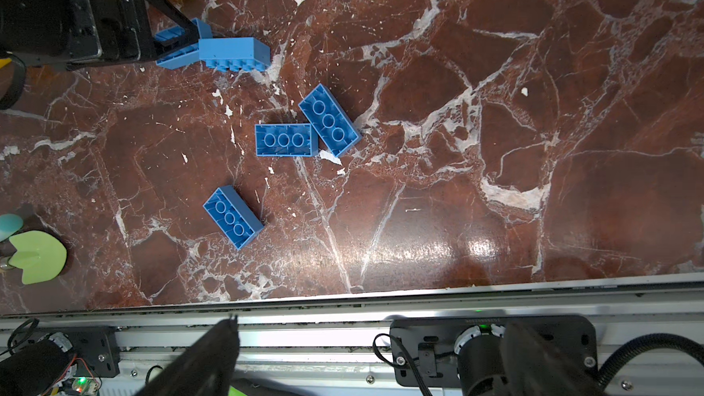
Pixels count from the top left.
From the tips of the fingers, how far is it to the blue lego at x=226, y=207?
Approx. 26.7 cm
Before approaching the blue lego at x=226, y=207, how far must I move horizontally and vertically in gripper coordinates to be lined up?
Left: 15.6 cm, down: 7.9 cm
